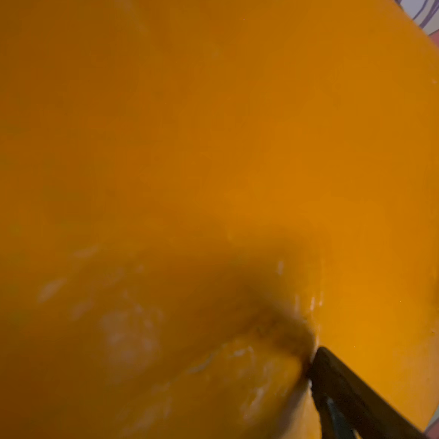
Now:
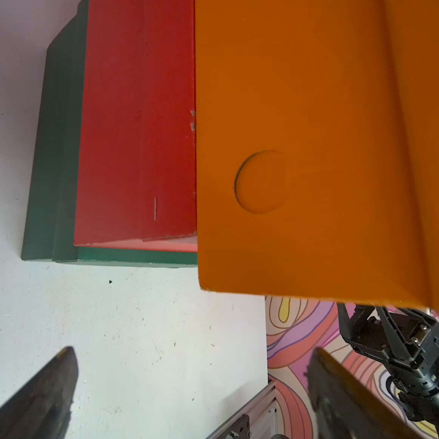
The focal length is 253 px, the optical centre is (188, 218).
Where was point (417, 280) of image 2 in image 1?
moved
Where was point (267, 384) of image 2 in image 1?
out of view
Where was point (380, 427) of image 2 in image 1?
on the gripper
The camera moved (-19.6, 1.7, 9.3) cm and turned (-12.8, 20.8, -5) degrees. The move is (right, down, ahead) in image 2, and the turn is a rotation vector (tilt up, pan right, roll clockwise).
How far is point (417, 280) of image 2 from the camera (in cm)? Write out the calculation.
Same point in image 1: it moved, so can't triangulate
Depth ≈ 7.0 cm
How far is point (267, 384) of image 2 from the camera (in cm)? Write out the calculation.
Same point in image 1: out of view, so can't triangulate
Depth ≈ 73.6 cm
